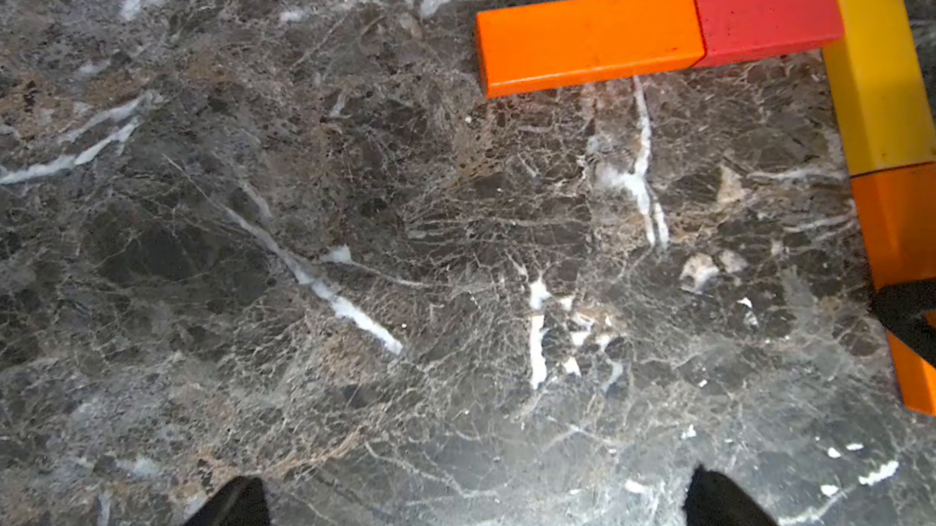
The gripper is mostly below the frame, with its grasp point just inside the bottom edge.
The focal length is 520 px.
Query: fingertips to the yellow bar at pixel column 876, row 86, forward component along the approach axis only? Roughly is fine.
Result: ~14 centimetres
